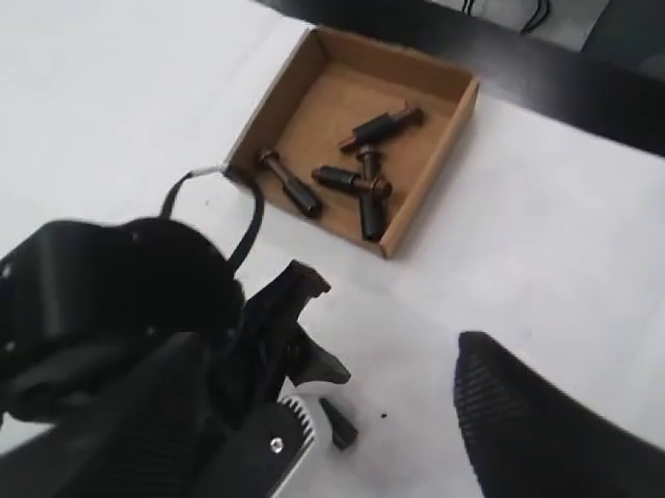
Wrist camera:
[INFO] camera-to-cardboard box at (436, 166) distance: 0.380 m
[INFO] direct distance the spot at pixel (410, 68)–the cardboard box at (436, 166): 0.093 m
[INFO] the spot at pixel (513, 303) camera distance: 0.359 m
[INFO] the spot at pixel (646, 356) to the spot at pixel (536, 118) dist: 0.187 m
[INFO] less depth (the spot at pixel (254, 206) vs the spot at pixel (168, 444)): the spot at pixel (168, 444)
